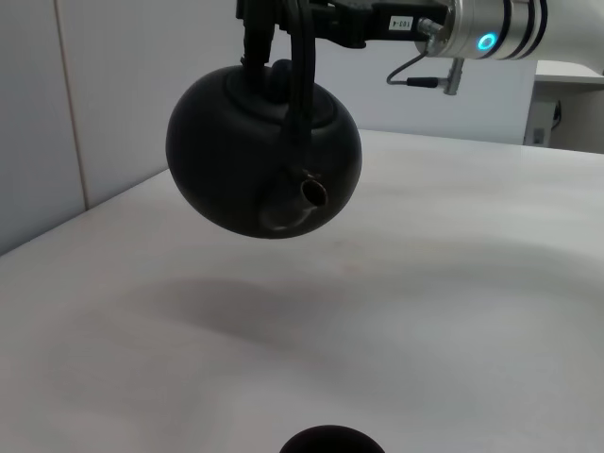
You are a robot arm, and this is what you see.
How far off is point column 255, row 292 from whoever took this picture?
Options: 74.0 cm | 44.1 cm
44.1 cm
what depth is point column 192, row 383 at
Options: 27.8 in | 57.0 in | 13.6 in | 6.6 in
13.6 in
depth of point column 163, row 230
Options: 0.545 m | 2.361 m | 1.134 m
0.545 m
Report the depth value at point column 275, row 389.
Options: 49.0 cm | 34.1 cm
34.1 cm
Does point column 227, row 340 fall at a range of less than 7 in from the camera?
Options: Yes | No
No
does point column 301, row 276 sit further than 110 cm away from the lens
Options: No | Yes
No
